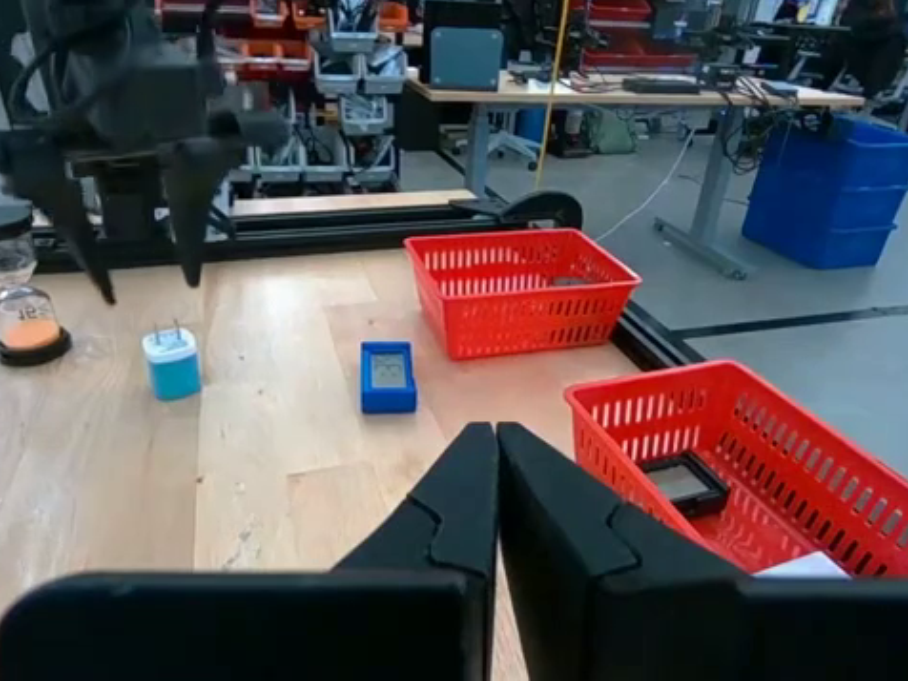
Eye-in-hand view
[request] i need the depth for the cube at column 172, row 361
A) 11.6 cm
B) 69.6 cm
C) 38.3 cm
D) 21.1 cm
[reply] C
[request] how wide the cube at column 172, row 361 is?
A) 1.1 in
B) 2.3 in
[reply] A
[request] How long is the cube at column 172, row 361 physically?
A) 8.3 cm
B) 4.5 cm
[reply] B
